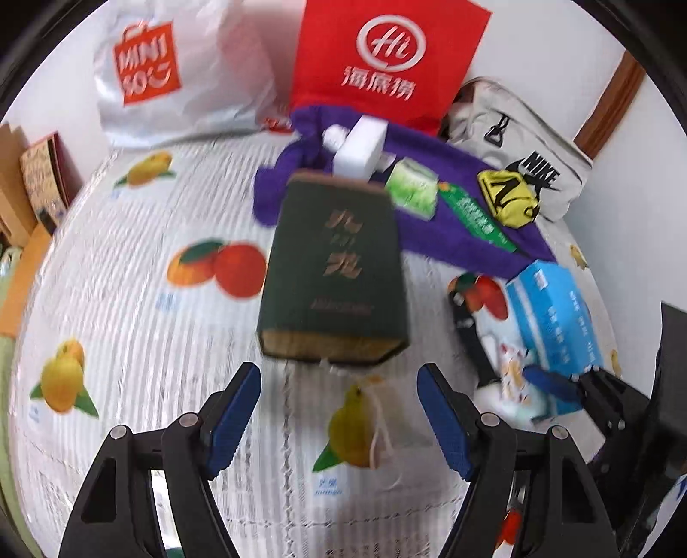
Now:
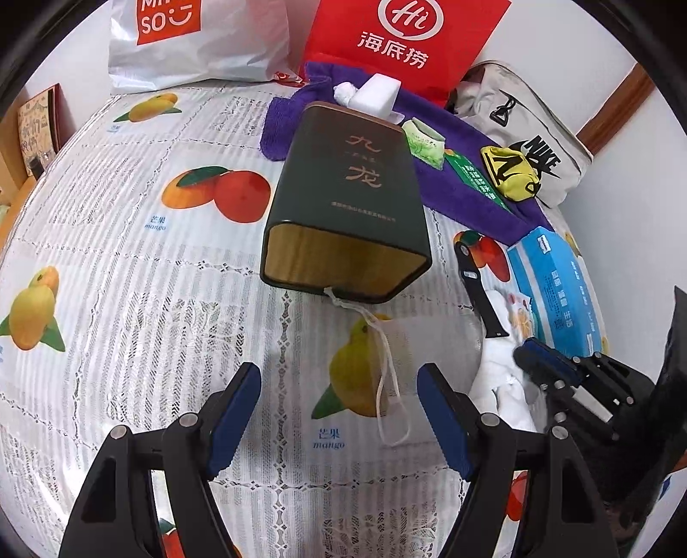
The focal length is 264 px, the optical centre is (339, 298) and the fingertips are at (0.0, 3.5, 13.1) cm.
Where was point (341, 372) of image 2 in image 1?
[338, 430]
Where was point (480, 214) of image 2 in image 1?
[475, 256]
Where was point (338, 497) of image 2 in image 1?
[338, 532]
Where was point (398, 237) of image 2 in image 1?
[377, 327]
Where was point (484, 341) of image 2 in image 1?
[475, 391]
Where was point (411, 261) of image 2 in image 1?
[395, 340]
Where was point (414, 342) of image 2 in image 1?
[406, 399]
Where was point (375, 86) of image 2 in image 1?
[361, 135]
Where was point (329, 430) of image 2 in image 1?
[328, 480]
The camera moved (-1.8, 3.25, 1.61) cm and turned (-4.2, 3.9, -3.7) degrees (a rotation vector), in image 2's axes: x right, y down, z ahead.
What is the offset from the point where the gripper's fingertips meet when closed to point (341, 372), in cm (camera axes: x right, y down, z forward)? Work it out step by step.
In image 1: (338, 430)
Lens distortion: too large to triangulate
Depth: about 14.5 cm
Right of the camera = (x - centre x) * depth / focal length = (341 - 339) * 14.5 / 264 = 0.1 cm
Down from the camera = (y - centre y) * depth / focal length = (372 - 298) * 14.5 / 264 = 4.1 cm
From the fingertips = (right, down, depth) - fingertips = (0.1, 4.1, 14.5) - (0.0, 3.5, 13.1) = (0.1, 0.6, 1.4) cm
Between the fingers? maybe
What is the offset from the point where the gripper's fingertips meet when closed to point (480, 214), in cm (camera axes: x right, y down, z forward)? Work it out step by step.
In image 1: (475, 256)
Lens distortion: too large to triangulate
Depth: about 22.6 cm
Right of the camera: about 14.1 cm
Down from the camera: about -8.4 cm
From the fingertips = (right, down, depth) - fingertips = (14.1, -8.4, 22.6) - (0.0, 3.5, 13.1) = (14.1, -11.9, 9.5) cm
Between the fingers? no
